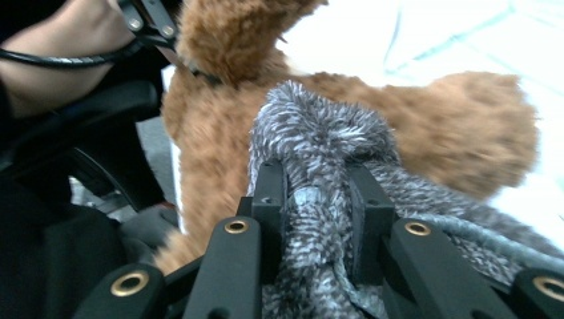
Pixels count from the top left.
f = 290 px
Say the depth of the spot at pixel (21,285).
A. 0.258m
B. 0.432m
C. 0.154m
A
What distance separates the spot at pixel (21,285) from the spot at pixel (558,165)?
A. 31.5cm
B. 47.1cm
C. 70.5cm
B
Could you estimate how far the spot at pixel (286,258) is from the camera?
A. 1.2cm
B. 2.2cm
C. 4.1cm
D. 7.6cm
D
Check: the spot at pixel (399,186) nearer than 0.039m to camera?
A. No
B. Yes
A
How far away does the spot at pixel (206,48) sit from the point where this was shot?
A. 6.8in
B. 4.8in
A
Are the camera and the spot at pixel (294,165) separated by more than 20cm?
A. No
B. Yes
A
